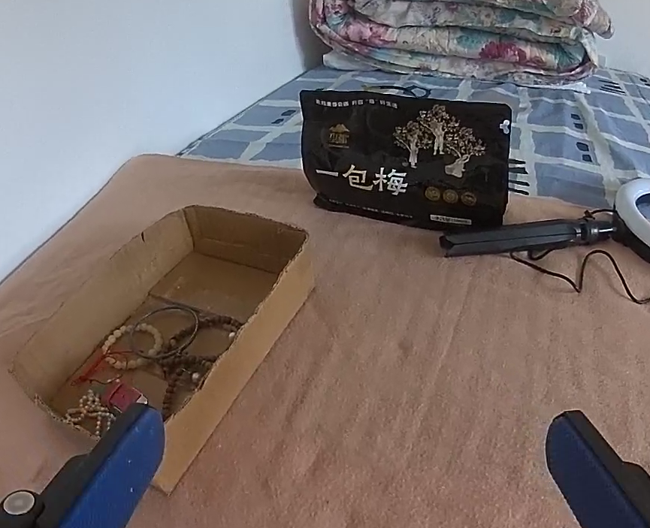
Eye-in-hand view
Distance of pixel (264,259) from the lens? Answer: 47 cm.
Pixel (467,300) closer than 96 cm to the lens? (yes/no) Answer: Yes.
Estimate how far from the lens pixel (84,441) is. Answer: 33 cm.
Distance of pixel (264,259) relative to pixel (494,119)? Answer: 27 cm.
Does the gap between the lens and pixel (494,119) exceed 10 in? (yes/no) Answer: Yes.
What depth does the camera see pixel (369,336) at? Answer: 40 cm.
